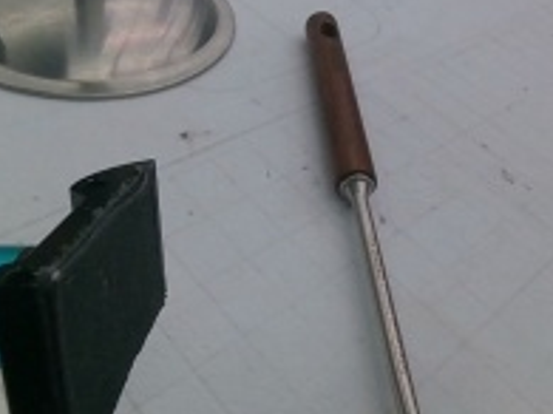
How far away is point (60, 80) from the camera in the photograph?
272 millimetres

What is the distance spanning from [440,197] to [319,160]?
0.182ft

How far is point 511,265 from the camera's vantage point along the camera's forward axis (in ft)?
0.797

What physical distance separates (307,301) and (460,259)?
0.221ft

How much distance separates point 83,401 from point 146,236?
0.088ft

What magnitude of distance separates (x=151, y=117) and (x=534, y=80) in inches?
8.71

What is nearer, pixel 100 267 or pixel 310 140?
pixel 100 267

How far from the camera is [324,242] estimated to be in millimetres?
236

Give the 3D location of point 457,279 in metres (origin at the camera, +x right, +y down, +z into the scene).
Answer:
(0.070, 0.028, 0.233)

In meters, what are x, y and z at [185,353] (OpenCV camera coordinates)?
(-0.028, 0.045, 0.196)

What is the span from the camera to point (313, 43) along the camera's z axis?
31.1cm

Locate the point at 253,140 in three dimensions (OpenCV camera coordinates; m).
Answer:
(-0.009, -0.029, 0.270)

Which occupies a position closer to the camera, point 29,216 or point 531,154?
point 29,216

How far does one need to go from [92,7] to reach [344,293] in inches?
7.58

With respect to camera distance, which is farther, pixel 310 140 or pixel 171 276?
pixel 310 140

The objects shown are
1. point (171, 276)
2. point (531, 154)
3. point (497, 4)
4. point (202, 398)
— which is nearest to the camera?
point (202, 398)

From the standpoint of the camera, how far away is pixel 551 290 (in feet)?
0.777

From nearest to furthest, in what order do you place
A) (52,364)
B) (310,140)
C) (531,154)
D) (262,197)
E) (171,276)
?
(52,364) < (171,276) < (262,197) < (310,140) < (531,154)

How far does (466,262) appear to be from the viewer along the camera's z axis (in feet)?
0.788

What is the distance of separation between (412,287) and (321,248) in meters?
0.037

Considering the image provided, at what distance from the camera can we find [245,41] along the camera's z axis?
0.324 metres

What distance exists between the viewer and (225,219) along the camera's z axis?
23.7cm

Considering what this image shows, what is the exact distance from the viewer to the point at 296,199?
9.82 inches
